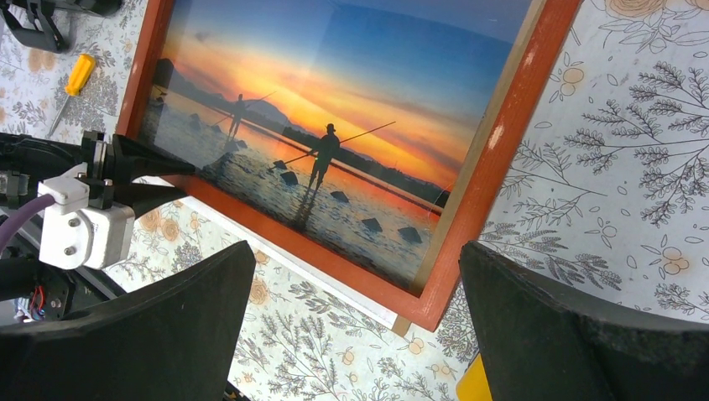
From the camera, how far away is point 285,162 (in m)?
0.362

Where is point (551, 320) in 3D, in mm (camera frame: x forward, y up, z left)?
(77, -26, -43)

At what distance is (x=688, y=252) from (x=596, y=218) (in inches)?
2.15

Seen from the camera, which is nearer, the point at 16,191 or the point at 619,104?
the point at 619,104

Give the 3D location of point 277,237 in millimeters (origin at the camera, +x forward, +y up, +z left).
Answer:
(354, -36, 75)

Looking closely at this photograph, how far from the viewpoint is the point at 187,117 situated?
1.378 ft

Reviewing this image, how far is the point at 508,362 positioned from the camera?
0.100m

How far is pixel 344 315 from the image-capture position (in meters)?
0.340

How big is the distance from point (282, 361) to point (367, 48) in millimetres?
318

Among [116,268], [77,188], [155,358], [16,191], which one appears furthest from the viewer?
[116,268]

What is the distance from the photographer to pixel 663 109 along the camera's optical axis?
0.774ft

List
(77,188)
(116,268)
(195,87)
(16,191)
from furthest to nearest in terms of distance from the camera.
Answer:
(116,268)
(195,87)
(16,191)
(77,188)

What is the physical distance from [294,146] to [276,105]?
4.8 cm

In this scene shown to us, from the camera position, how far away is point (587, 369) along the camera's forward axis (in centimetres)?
6.5

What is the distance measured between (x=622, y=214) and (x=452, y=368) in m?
0.173

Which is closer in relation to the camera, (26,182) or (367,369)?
(26,182)

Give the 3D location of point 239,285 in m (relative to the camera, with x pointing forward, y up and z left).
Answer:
(0.132, -0.031, 0.042)

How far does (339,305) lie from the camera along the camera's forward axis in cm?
34.1

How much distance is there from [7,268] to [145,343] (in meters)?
0.650

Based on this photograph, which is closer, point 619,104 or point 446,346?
point 619,104

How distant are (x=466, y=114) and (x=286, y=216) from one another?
193 millimetres

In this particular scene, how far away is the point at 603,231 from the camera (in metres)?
0.250

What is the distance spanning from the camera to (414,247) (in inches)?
12.10
